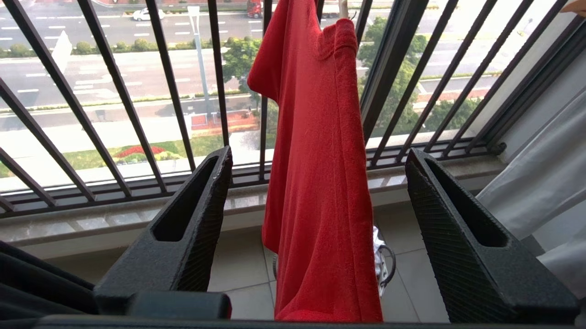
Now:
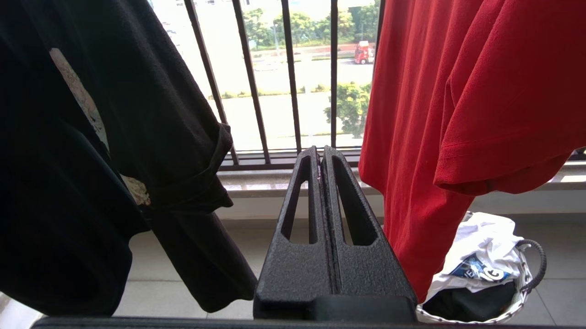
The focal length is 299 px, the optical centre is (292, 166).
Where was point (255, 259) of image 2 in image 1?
hidden
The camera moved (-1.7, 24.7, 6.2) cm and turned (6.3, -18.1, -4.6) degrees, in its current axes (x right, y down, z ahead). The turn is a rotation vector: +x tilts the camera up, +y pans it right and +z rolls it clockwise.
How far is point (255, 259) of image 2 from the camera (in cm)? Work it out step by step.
Same point in image 1: hidden, so can't triangulate
Depth by eye ≈ 107.8 cm
